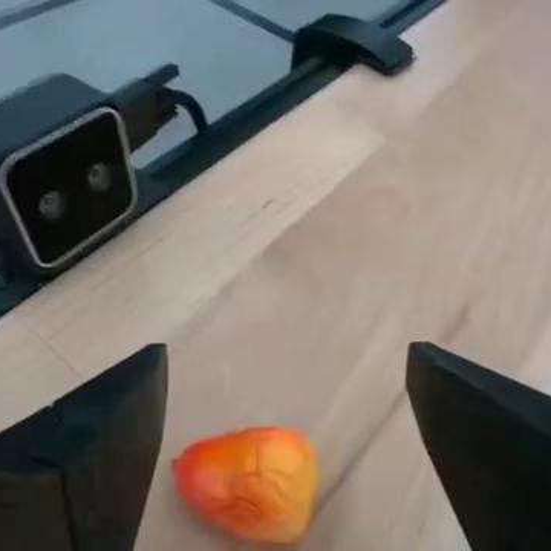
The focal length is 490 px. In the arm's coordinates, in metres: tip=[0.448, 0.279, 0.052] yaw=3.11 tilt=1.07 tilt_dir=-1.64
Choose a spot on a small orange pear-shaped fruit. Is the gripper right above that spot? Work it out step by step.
Small orange pear-shaped fruit: pixel (247, 469)
Spot straight below the gripper: (265, 438)
Error right in the image ≈ -0.007 m
Error up in the image ≈ -0.016 m
Image right, in the arm's axes = (cos(yaw), sin(yaw)) = (cos(3.11), sin(3.11)) = (-1.000, 0.032)
Image up, in the arm's axes = (-sin(yaw), cos(yaw)) = (-0.032, -1.000)
Move = error right × image right + error up × image up = -0.007 × (-1.000, 0.032) + (-0.016) × (-0.032, -1.000) = (0.008, 0.016) m
Goal = tip + move = (0.448, 0.279) + (0.008, 0.016) = (0.456, 0.295) m
Length of the move = √(0.008² + 0.016²) = 0.018 m
Lined up (within 0.02 m)? 0.018 < 0.02, so yes
